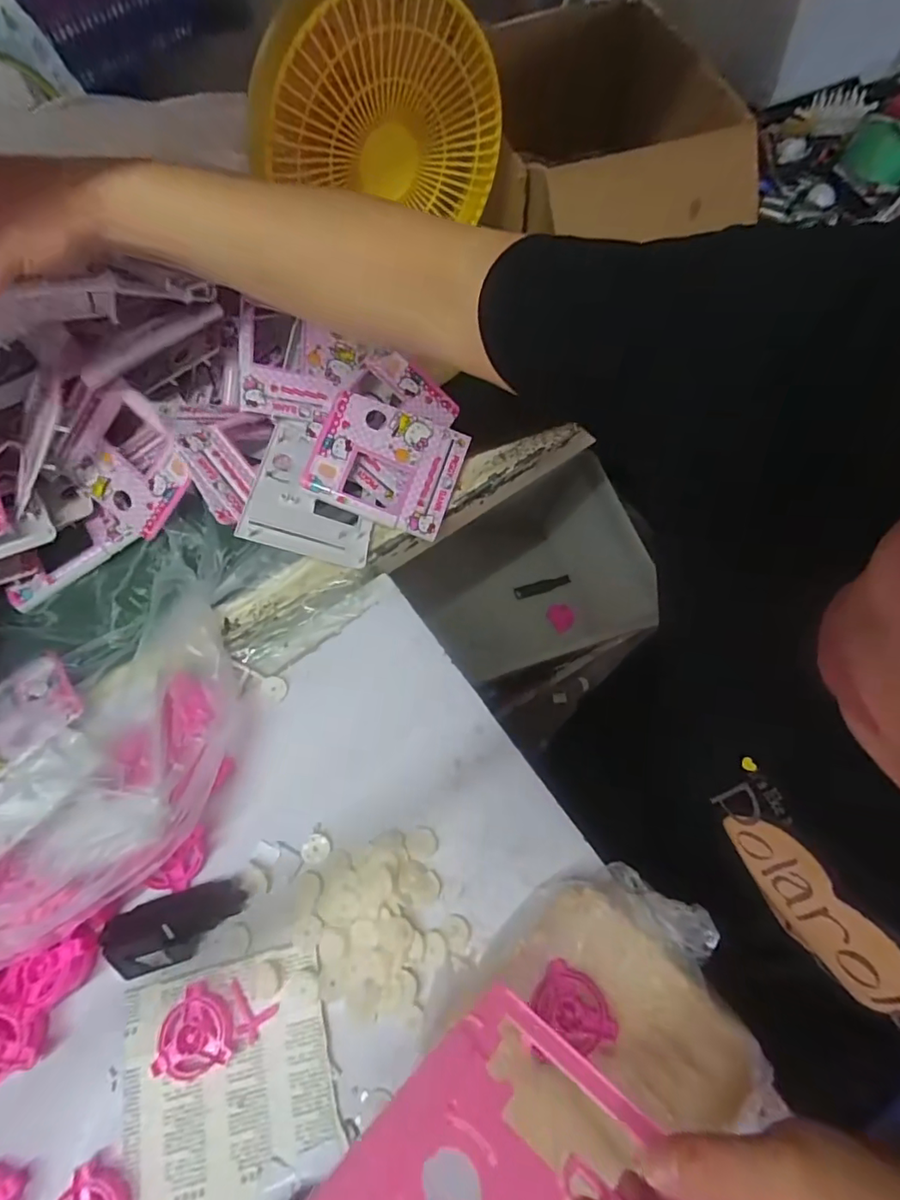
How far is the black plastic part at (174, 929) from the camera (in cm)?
40.0
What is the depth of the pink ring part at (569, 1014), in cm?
36.5
